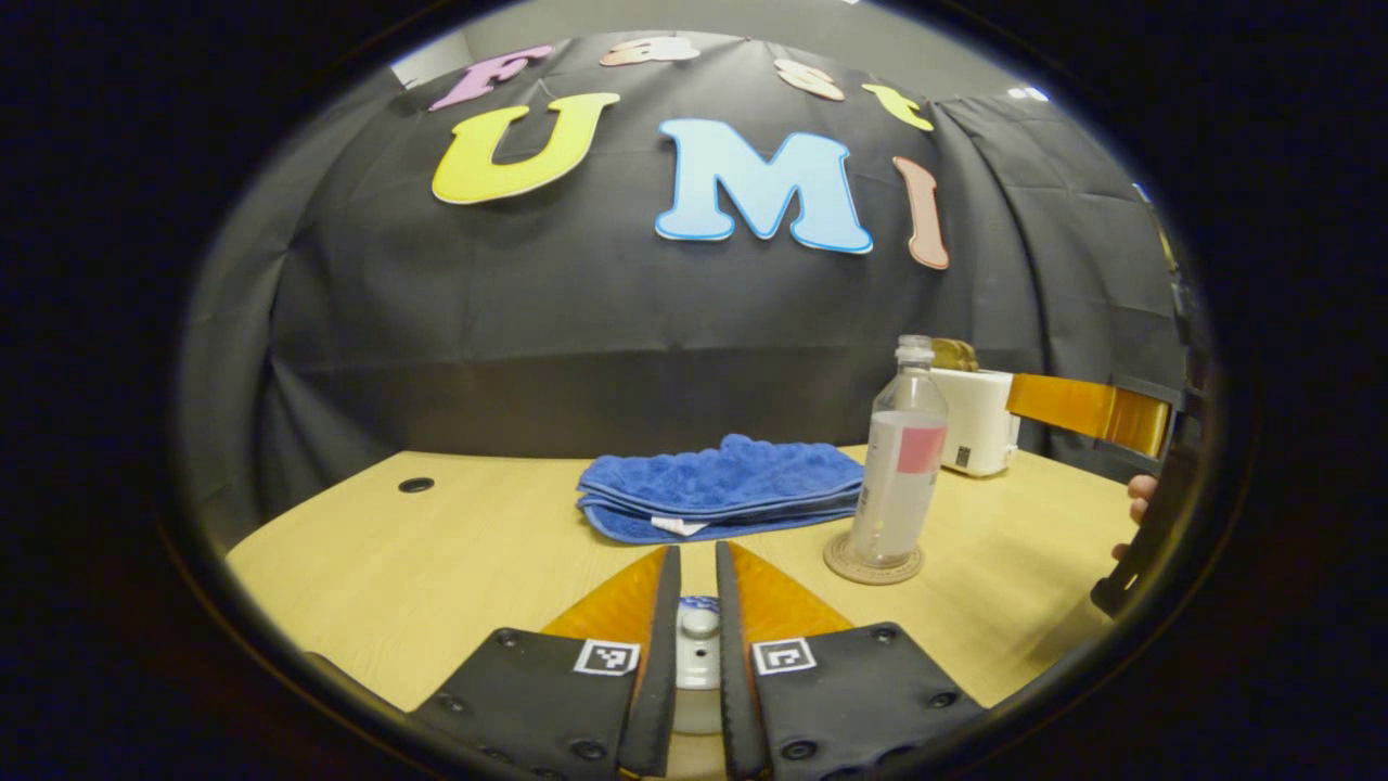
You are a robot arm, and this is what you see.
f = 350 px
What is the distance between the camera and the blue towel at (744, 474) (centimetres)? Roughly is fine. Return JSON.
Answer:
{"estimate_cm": 39}
